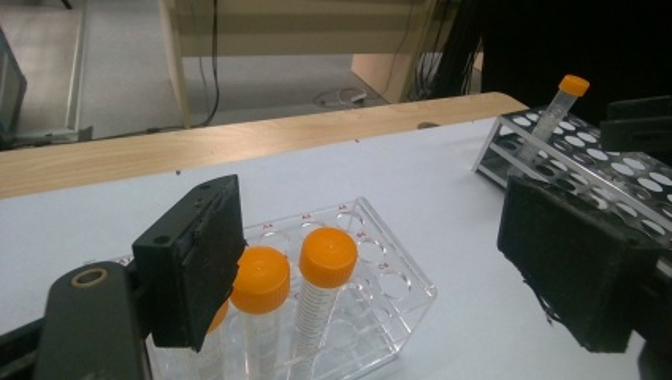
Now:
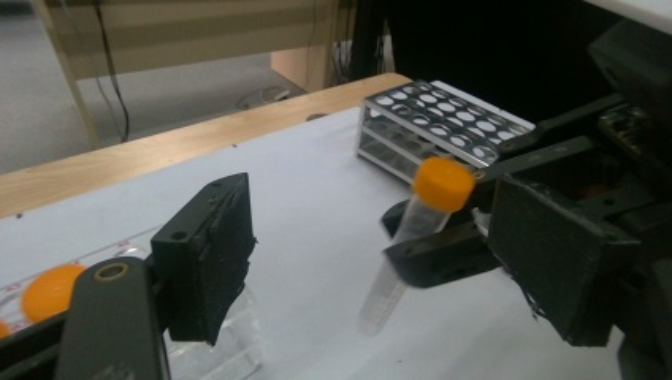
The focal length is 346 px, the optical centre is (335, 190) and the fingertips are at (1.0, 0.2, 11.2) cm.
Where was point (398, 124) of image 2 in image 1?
[533, 145]
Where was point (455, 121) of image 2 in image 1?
[596, 152]
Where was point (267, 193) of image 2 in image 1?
[388, 193]
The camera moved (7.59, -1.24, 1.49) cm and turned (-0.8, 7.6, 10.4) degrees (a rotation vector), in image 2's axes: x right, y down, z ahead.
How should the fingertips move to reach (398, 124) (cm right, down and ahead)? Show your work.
In image 1: (533, 145)
Lens distortion: small
With the camera's turn undone = (533, 145) rotated by (0.8, -7.6, -10.4) degrees = (466, 114)
Disparity in x = 466 - 398 = 68 px
Pixels from centre = 466 - 335 = 131 px
Depth = (focal length * move right - pixels from centre * move ahead) / disparity = (346 * 7.59 - 131 * 1.49) / 68 = (2626.14 - 195.19) / 68 = 2430.95 / 68 = 35.7 cm
Right of the camera = (x - centre x) * depth / focal length = (398 - 335) * 35.7 / 346 = 6.5 cm
Down from the camera = (y - centre y) * depth / focal length = (124 - 190) * 35.7 / 346 = -6.8 cm
Offset = (right, down, depth) - fingertips = (6.5, -6.8, 35.7) - (1.0, 0.2, 11.2) = (5.5, -7.0, 24.5) cm
Between the fingers? no
